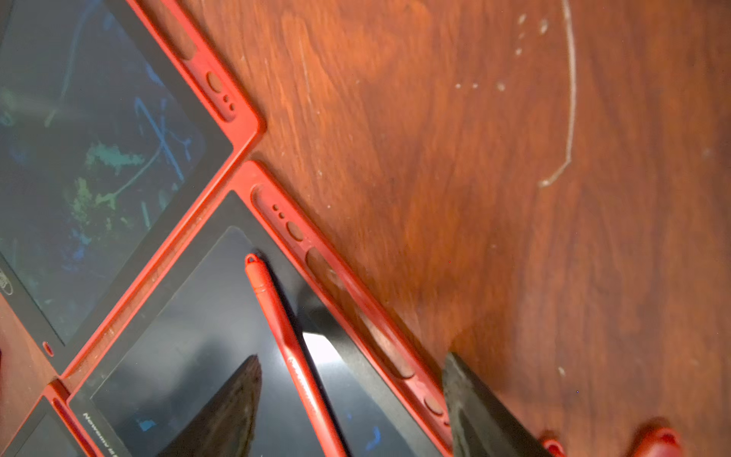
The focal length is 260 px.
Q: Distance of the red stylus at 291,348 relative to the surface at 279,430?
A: 47 mm
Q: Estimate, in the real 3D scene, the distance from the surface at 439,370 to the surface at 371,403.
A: 32 mm
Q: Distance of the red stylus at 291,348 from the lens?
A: 105 mm
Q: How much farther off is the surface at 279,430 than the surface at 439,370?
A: 26 mm
